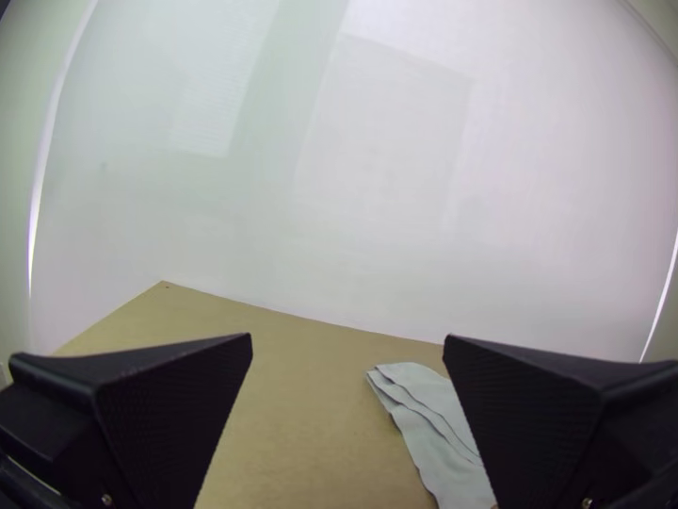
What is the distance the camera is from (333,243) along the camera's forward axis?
56.6cm

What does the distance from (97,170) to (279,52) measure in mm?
419

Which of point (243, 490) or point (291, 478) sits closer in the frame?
point (243, 490)

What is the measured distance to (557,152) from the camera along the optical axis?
0.576 m

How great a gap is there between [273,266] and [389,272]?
206 mm

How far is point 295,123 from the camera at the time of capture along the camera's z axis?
0.527 meters

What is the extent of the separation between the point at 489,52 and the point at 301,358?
675 millimetres

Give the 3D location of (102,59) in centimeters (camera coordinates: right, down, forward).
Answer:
(-50.6, -41.4, 45.6)

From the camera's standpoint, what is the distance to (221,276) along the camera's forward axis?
0.555m

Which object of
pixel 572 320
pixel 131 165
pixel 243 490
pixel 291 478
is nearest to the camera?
pixel 243 490

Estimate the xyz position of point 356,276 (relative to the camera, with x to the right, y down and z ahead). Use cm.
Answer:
(3.1, 3.9, 57.8)

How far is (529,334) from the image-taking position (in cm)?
63.6

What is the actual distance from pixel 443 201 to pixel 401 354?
0.284 m

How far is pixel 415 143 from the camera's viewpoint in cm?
55.1

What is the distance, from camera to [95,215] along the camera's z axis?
0.511 meters

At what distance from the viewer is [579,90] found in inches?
21.71

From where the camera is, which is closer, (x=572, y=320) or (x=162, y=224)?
(x=162, y=224)

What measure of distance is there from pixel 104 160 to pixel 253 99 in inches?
12.73

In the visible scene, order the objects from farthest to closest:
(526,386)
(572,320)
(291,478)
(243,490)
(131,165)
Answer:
(572,320) → (131,165) → (291,478) → (243,490) → (526,386)

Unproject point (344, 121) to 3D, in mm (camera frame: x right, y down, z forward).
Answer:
(8, -232, 533)

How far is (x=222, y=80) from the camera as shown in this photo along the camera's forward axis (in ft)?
1.639

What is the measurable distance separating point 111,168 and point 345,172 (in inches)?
17.87

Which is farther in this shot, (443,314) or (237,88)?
(443,314)
